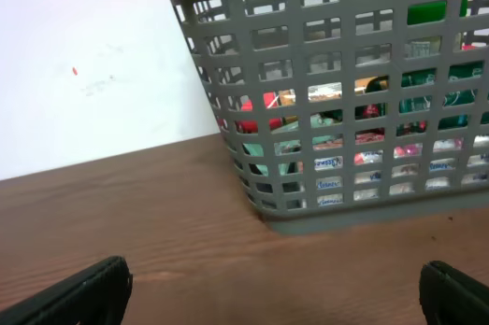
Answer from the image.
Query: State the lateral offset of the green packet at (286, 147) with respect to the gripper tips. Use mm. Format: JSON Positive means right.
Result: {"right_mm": 10}
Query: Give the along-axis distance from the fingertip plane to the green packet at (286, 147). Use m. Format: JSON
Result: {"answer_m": 0.178}
